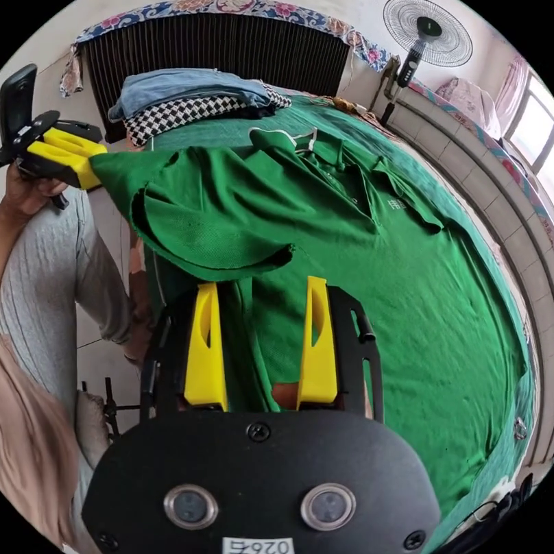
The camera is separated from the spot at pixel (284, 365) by 18 cm.
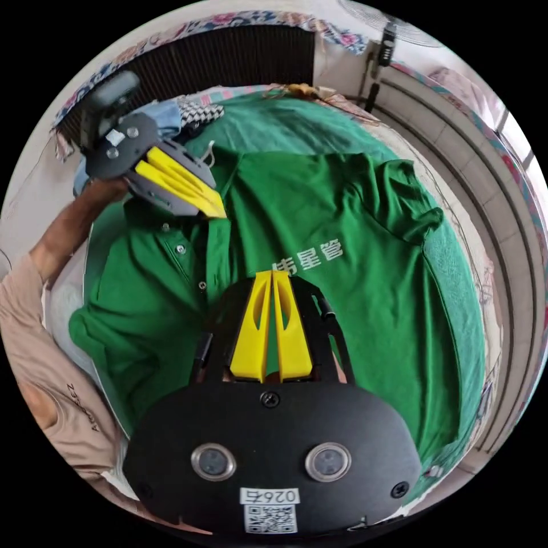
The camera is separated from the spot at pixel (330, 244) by 21 cm.
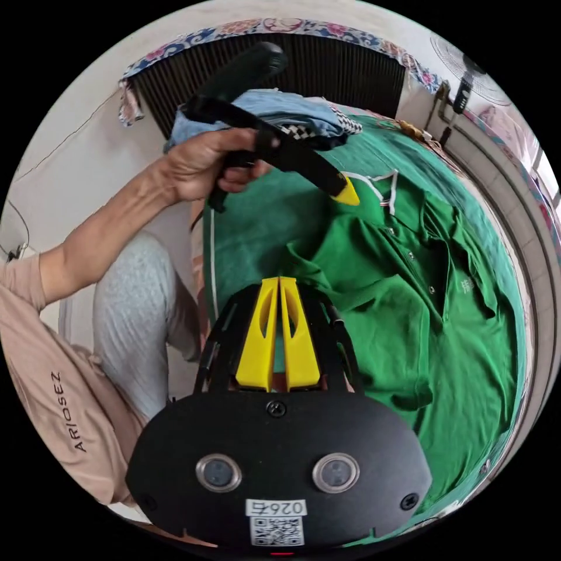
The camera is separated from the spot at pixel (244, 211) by 28 cm.
